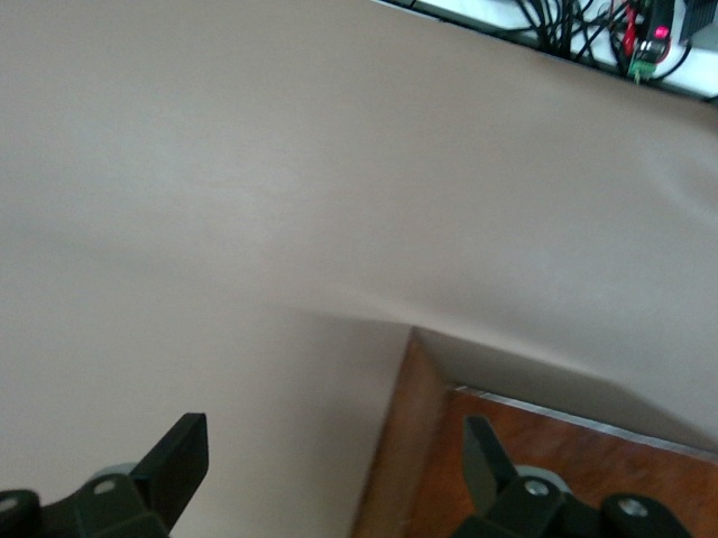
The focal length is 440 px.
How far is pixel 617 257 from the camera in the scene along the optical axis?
0.53 m

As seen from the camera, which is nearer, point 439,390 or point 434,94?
point 439,390

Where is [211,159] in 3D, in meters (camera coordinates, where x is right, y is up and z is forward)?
(-0.180, 0.136, 0.516)

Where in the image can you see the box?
(539, 460)

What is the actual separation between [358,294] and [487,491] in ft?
1.35

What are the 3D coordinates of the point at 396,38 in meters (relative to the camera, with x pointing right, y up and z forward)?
(0.040, 0.276, 0.506)

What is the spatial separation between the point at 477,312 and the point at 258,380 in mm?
282

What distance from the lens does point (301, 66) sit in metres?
0.51

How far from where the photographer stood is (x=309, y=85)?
1.673 ft

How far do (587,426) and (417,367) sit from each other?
0.540 ft

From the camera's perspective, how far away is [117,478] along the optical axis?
10.9 centimetres

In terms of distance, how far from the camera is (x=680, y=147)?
20.42 inches

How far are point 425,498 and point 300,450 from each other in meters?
0.26

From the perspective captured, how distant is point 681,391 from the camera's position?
1.778 feet

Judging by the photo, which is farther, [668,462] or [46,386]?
[46,386]

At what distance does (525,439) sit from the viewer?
0.33m

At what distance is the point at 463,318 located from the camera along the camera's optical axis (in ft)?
1.75

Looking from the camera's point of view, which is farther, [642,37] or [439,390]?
[642,37]
